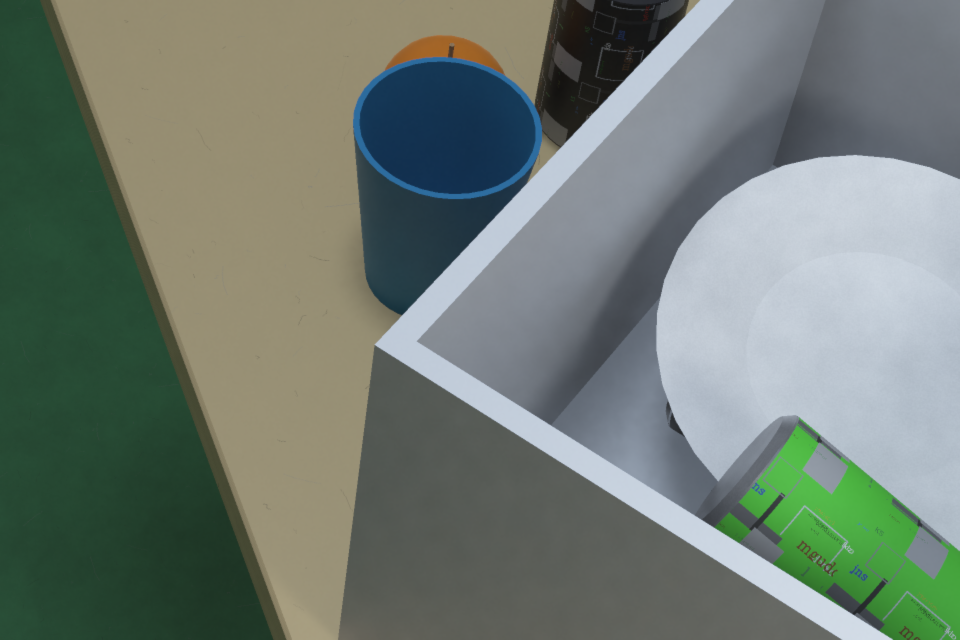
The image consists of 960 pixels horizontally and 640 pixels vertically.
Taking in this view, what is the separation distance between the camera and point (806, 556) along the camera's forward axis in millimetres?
918

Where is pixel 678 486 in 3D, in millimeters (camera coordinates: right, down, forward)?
(93, 78, 1090)

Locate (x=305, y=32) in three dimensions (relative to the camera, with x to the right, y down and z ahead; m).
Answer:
(-0.094, -0.155, 1.245)

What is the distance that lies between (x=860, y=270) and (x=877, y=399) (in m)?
0.07

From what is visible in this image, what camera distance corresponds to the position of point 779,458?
0.92m

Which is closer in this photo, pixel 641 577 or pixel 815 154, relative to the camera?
pixel 641 577

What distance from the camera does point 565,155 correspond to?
36.07 inches

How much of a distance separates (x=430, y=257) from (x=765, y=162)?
8.41 inches

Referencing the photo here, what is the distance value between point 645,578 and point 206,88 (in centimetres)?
47.4

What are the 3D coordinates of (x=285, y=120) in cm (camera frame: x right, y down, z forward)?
(-10.1, -10.4, 120.6)

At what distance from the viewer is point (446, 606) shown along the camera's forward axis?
94.5cm

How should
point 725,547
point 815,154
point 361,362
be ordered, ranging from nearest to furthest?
point 725,547 → point 361,362 → point 815,154

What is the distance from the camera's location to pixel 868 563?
0.92 m

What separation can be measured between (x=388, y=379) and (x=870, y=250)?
0.993 feet

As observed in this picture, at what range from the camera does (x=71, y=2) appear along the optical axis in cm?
124.0

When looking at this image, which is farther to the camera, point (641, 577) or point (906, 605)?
point (906, 605)

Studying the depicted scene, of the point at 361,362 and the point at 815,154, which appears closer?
the point at 361,362

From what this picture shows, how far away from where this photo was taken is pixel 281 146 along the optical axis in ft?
3.92

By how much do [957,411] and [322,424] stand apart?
0.963ft

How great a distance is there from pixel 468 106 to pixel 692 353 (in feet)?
0.58

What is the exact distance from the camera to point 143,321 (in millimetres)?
2285

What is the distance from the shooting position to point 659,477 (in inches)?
42.97

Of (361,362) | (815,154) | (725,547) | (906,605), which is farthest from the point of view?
(815,154)
